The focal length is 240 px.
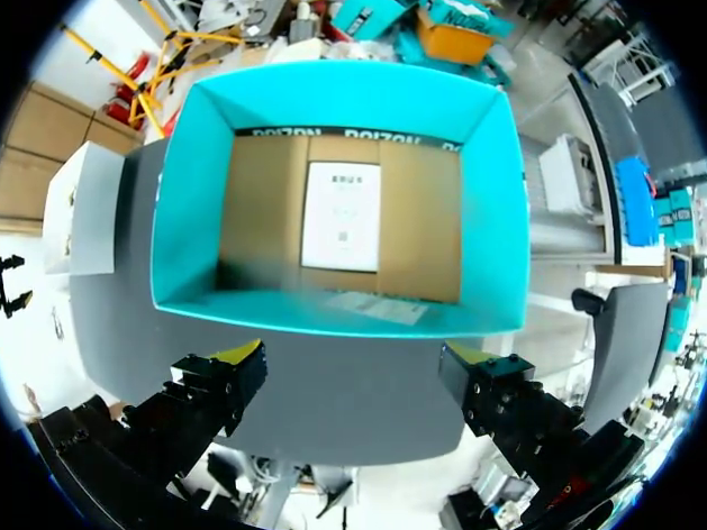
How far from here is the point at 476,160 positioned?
0.958ft

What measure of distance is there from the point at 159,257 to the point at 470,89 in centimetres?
41.4

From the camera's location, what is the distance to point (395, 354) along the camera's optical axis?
0.35 metres

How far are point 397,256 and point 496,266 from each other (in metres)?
0.14

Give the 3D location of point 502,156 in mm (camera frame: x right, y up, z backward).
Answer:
(183, 133, -228)

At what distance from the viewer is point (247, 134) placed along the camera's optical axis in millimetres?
329

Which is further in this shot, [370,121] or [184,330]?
[184,330]

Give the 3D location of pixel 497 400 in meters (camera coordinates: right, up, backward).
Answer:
(0.047, -0.044, -0.058)

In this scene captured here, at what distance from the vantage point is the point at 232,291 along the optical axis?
1.068 feet

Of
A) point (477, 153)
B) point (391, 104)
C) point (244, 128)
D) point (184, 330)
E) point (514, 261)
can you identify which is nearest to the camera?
point (514, 261)

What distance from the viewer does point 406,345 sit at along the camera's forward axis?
0.35 m

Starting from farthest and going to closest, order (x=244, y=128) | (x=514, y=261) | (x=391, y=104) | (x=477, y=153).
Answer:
(x=244, y=128) → (x=477, y=153) → (x=391, y=104) → (x=514, y=261)

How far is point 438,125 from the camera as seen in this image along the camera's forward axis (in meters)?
0.29

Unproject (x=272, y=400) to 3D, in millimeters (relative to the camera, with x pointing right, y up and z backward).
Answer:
(-141, -236, -350)

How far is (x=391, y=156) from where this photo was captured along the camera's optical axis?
1.120 ft

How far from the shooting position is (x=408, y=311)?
0.874 feet

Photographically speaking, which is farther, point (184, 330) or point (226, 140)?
point (184, 330)

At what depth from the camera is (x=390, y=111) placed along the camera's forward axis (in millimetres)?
274

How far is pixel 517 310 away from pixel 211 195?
424 mm

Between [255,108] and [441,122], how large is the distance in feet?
0.88

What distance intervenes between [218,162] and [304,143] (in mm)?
140

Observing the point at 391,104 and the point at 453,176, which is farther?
the point at 453,176

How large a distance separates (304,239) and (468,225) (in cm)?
24.6
